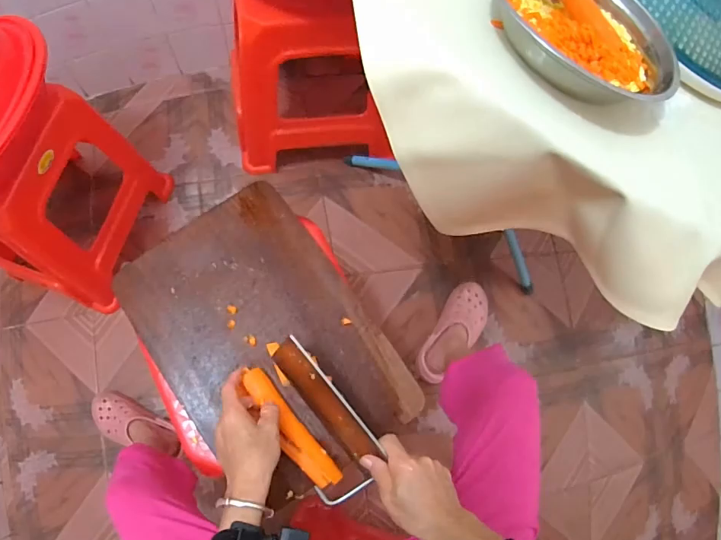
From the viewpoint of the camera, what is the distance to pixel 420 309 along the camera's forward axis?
1.116m

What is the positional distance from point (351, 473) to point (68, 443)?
804 mm

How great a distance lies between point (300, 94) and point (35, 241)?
844 mm

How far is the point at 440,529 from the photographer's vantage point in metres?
0.385

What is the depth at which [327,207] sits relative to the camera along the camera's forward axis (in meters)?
1.155

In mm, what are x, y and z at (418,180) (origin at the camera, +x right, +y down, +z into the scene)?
(69, -105, 541)

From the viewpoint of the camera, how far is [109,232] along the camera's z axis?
902 millimetres

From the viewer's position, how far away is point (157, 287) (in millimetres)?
563

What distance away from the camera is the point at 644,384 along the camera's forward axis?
1154 mm

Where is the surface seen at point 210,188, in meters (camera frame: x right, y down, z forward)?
(-0.369, -0.213, 1.136)

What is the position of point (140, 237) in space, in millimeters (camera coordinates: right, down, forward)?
(-542, -95, 1084)

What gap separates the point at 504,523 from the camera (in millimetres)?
506

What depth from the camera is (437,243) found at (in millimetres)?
1162

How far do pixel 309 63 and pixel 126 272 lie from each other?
97.9cm

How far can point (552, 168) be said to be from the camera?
463 mm

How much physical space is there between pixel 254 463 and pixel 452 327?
69.5 centimetres

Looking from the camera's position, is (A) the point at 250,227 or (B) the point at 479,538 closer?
(B) the point at 479,538

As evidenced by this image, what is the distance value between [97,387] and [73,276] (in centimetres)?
28.7

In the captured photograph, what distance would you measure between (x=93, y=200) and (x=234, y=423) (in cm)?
96.0
